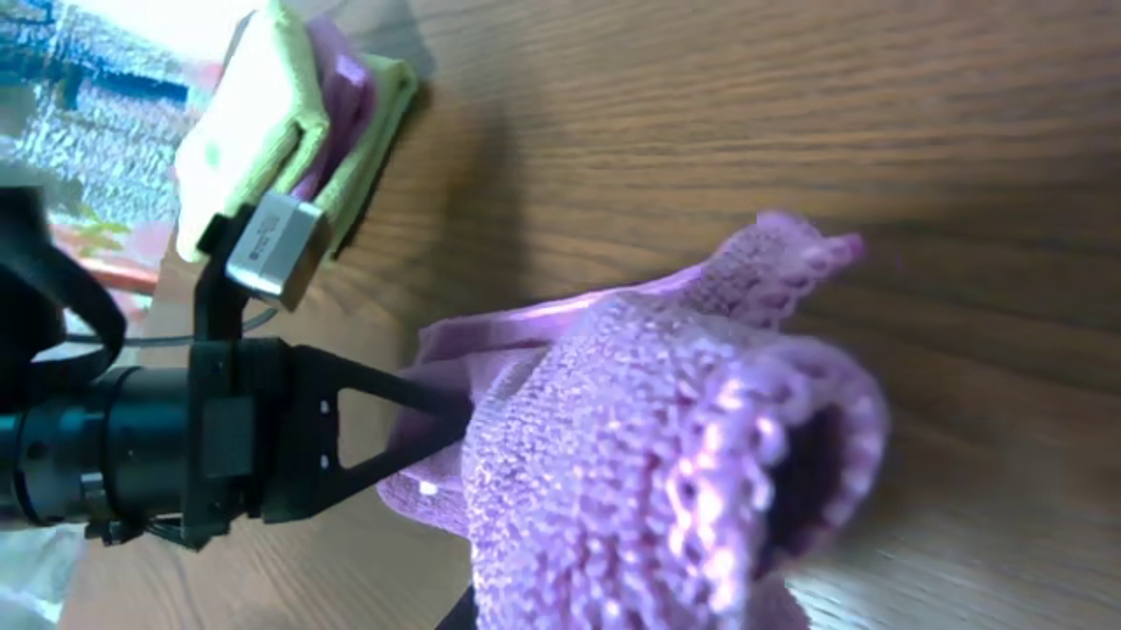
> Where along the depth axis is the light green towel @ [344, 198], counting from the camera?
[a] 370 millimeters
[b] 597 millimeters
[a] 370 millimeters
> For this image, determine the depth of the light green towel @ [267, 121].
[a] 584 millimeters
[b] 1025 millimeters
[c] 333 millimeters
[c] 333 millimeters
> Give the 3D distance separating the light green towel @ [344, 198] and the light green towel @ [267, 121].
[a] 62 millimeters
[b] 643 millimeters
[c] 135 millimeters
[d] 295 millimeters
[a] 62 millimeters
